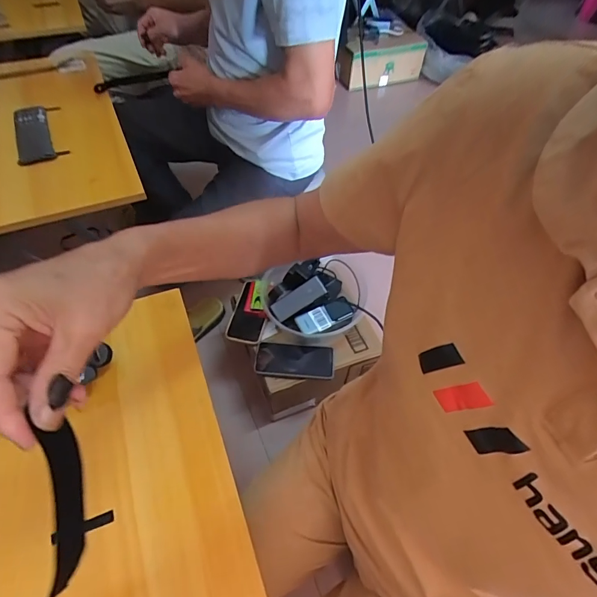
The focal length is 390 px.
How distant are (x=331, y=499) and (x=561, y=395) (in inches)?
13.38

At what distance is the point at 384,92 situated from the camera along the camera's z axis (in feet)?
6.654

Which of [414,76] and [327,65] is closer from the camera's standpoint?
[327,65]

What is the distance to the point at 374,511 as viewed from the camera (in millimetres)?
357

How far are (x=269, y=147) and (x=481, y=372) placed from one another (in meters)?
0.724

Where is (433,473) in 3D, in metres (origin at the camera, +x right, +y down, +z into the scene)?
(0.097, 0.126, 0.280)

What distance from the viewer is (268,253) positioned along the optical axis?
36.9cm

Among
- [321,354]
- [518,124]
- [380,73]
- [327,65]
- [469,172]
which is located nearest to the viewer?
[518,124]

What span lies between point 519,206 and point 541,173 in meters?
0.026

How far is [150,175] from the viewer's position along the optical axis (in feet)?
3.392

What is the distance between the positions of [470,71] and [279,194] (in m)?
0.748

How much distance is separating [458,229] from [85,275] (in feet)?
0.719

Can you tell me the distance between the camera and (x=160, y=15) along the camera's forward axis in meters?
0.795

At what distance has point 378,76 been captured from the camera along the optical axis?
1982 millimetres

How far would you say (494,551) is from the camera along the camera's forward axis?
9.65 inches

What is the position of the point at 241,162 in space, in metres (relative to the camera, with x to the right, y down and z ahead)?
(-0.125, -0.298, 0.855)

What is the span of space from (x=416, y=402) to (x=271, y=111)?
2.184 ft

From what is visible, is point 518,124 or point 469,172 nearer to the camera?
point 518,124

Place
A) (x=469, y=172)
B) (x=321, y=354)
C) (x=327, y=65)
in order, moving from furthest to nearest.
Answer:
(x=321, y=354) → (x=327, y=65) → (x=469, y=172)

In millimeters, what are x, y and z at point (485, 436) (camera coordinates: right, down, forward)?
(112, 82, 233)

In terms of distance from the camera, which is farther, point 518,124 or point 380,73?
point 380,73

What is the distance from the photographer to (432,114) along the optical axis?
0.798 ft

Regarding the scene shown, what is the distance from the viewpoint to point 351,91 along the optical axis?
199.3 cm
